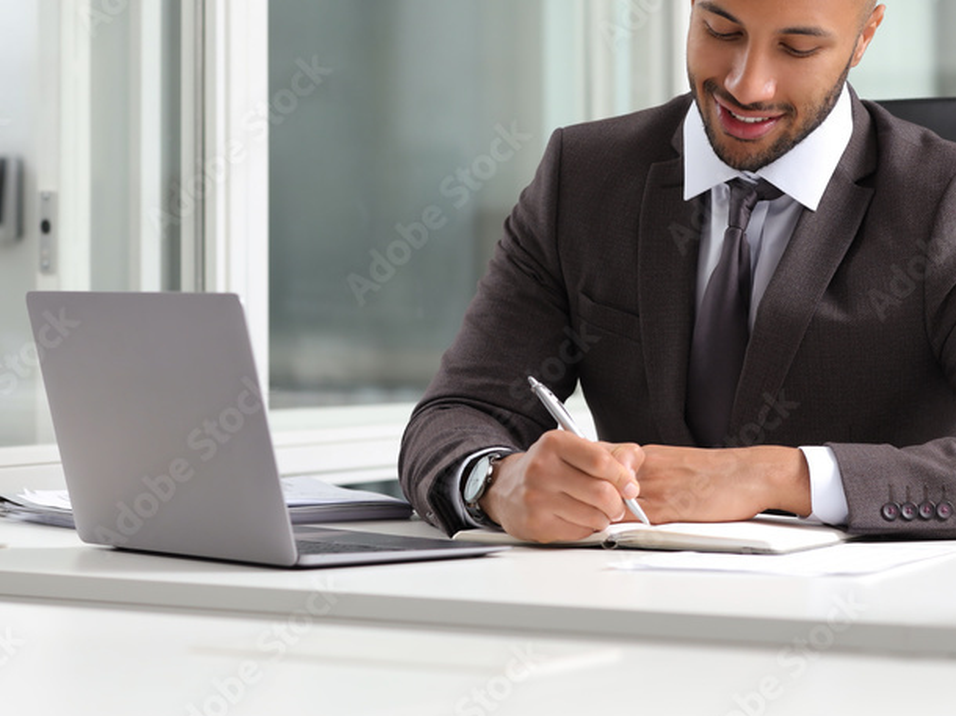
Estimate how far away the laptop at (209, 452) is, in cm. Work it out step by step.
Edges: (80, 537), (486, 546)
Physical span ≈ 32.0 cm
Span in the image = sqrt((486 - 80)^2 + (546 - 537)^2) = 406 px
Focal length ≈ 1640 px
Depth = focal length * physical span / span in the image = 1640 * 32.0 / 406 = 129.3 cm
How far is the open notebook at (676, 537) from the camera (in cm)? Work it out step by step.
Edges: (457, 535), (848, 535)
Physical span ≈ 33.1 cm
Span in the image = 848 - 457 = 391 px
Depth = focal length * physical span / span in the image = 1640 * 33.1 / 391 = 138.8 cm
